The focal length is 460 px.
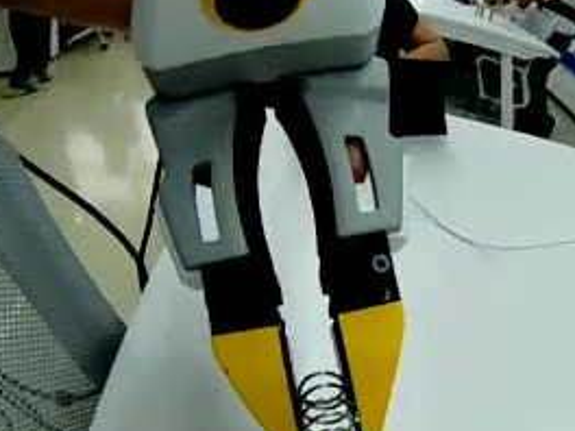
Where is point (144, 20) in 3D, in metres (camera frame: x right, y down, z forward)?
(-0.040, -0.055, 0.116)

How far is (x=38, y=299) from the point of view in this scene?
25.9cm

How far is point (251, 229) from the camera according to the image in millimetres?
150

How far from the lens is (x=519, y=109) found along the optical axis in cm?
226.3

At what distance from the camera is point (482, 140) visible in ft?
2.156

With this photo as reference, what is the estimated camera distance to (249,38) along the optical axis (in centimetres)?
12.8

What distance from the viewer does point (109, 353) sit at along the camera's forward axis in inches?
11.87

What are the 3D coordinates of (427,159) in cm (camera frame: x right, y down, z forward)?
(17.9, -7.4, 57.2)

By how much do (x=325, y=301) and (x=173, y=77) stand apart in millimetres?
243

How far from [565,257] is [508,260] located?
0.081m

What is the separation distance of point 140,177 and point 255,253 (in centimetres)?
190.0

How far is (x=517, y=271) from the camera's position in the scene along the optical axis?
0.399 m

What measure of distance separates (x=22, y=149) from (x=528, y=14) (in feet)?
9.486

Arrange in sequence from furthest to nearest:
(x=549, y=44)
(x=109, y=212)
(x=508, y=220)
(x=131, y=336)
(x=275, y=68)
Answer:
(x=549, y=44)
(x=109, y=212)
(x=508, y=220)
(x=131, y=336)
(x=275, y=68)

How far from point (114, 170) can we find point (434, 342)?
188.7 centimetres

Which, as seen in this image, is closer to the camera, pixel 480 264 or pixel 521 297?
pixel 521 297

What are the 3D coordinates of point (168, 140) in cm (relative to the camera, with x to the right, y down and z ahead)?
(-4.0, -2.6, 15.1)

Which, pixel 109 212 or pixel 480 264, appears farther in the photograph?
pixel 109 212

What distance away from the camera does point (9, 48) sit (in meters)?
2.932

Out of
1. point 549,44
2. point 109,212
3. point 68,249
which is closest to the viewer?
point 68,249

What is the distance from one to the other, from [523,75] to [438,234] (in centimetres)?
212.7

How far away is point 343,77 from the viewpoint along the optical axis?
0.496 feet

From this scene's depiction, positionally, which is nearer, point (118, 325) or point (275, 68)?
point (275, 68)
